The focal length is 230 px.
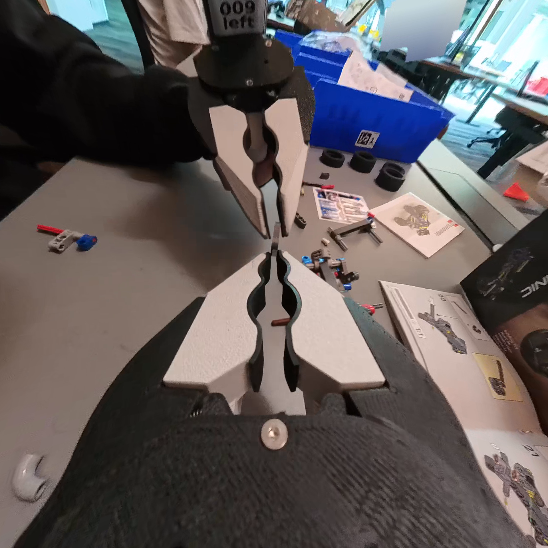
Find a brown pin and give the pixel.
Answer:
(280, 322)

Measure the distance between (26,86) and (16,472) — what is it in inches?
13.59

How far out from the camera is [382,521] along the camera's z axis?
3.9 centimetres

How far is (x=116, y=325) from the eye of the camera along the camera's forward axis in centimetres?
16.8

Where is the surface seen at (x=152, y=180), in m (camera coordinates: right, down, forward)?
(-0.150, -0.115, 0.283)

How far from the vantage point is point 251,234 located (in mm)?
261

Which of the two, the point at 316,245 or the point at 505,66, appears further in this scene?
the point at 505,66

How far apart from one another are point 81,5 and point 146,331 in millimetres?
5235

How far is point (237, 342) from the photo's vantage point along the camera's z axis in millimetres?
75

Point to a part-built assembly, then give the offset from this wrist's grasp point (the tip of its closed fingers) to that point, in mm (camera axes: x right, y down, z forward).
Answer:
[335,267], offset (56, 8, 58)

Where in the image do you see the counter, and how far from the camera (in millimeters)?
[148, 281], 196 millimeters

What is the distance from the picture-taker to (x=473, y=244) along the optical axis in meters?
0.349

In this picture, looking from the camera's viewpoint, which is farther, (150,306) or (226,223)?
(226,223)

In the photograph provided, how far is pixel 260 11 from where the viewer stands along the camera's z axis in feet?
0.531

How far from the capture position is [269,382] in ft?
0.546

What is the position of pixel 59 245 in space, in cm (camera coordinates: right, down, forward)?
(-17.9, -2.4, 19.2)

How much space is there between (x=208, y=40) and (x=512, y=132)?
6.495ft

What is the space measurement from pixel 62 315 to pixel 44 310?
13 mm

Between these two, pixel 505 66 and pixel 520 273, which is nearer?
pixel 520 273

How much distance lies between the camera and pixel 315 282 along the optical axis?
0.103 metres
